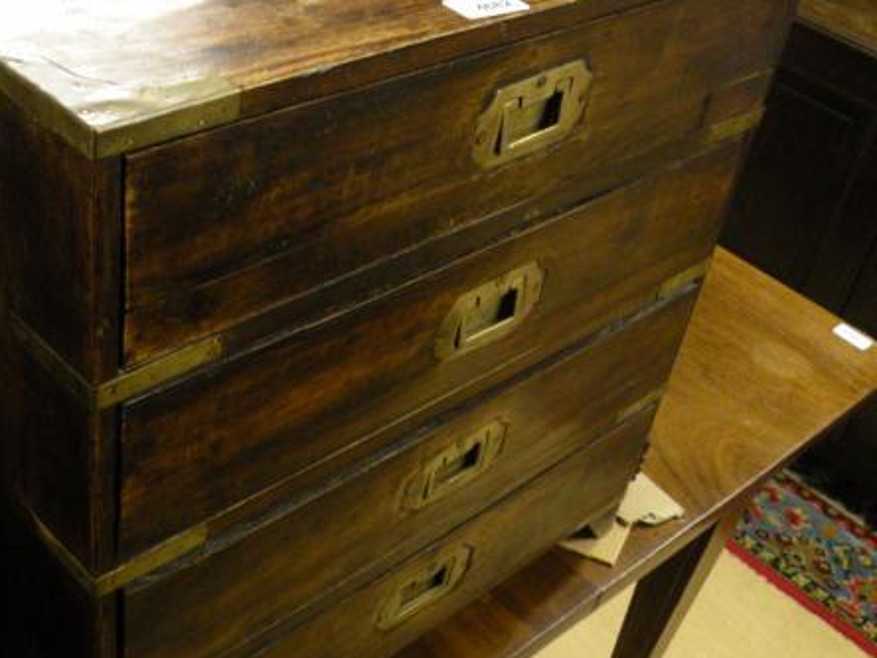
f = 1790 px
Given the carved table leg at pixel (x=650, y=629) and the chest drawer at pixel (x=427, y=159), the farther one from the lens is the carved table leg.
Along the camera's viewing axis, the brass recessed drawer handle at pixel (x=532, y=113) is 1.059 m out.
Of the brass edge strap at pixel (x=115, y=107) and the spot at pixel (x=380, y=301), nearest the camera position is the brass edge strap at pixel (x=115, y=107).
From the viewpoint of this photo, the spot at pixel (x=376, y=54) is 0.933 m away.
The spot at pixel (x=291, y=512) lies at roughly 1.106 m from the camera.
